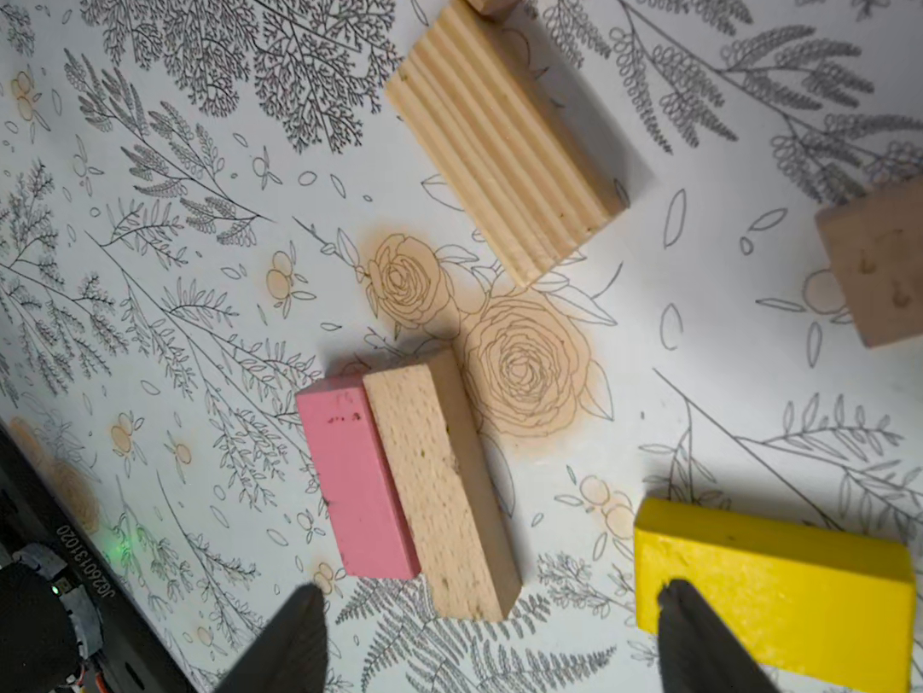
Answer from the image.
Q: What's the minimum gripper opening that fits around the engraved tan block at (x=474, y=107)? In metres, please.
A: 0.031 m
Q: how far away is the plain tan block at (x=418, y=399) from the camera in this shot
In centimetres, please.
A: 16.4 cm
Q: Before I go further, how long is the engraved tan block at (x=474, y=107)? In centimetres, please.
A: 6.0 cm
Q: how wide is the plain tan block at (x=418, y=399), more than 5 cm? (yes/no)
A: No
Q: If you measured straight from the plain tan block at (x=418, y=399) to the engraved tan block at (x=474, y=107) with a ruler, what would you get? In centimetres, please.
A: 7.7 cm
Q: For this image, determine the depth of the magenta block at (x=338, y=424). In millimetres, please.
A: 180 mm
